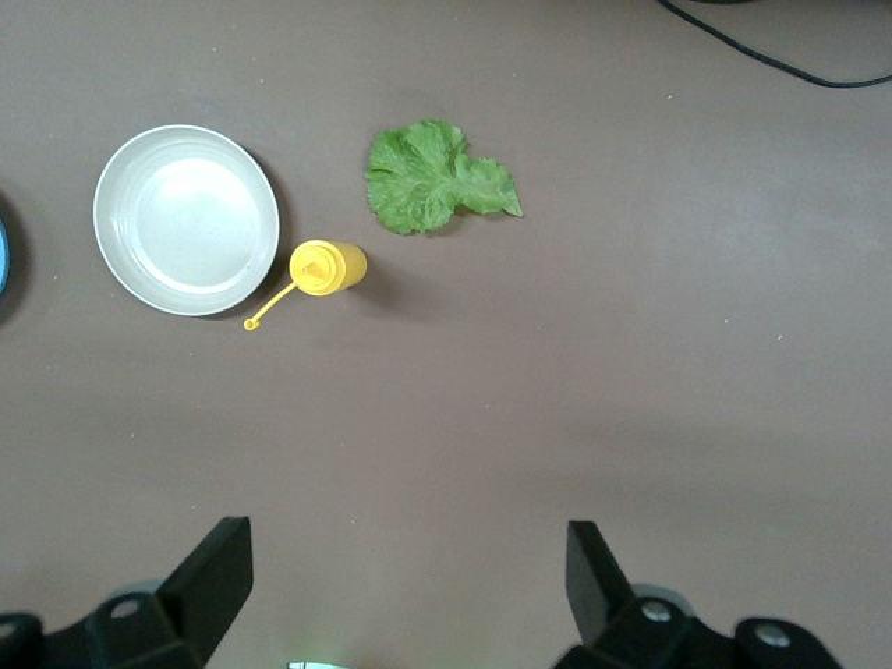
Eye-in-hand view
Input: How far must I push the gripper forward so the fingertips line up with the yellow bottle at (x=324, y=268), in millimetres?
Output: ~295 millimetres
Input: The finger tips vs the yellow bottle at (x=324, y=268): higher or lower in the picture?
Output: lower
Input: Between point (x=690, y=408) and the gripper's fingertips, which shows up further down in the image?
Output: the gripper's fingertips
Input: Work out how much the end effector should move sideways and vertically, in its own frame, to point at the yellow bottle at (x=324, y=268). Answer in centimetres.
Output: left by 9.0 centimetres, then up by 8.3 centimetres
